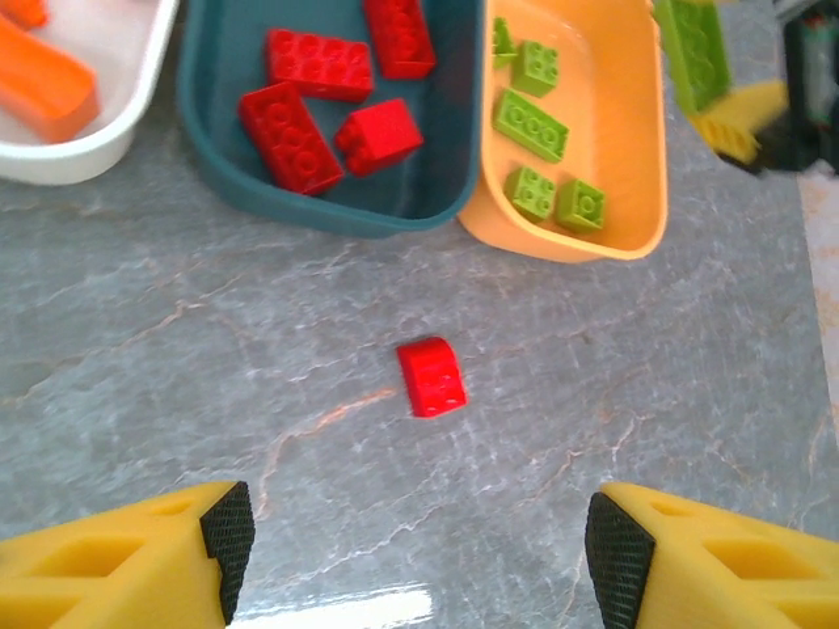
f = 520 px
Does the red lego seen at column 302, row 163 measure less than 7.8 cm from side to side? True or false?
True
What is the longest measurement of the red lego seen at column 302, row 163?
I'd put the red lego seen at column 302, row 163 at 7 cm.
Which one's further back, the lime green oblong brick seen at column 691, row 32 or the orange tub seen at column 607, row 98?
The more distant is the orange tub.
